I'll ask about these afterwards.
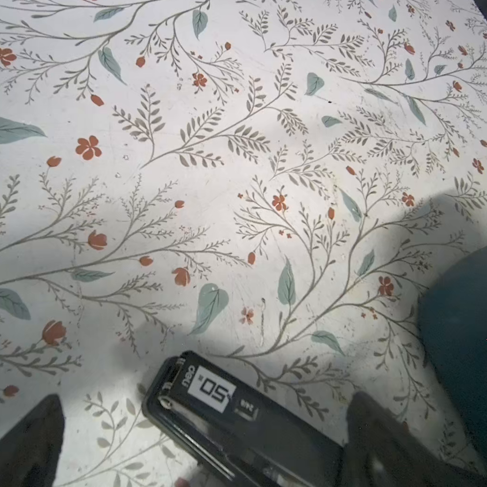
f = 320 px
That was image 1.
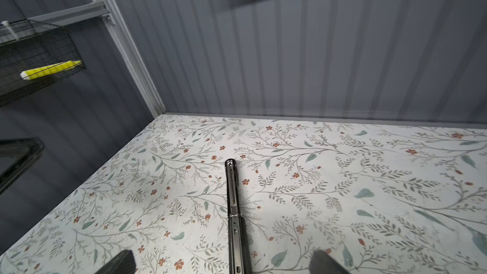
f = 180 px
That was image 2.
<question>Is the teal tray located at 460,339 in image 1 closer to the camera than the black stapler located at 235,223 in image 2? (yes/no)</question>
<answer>Yes.</answer>
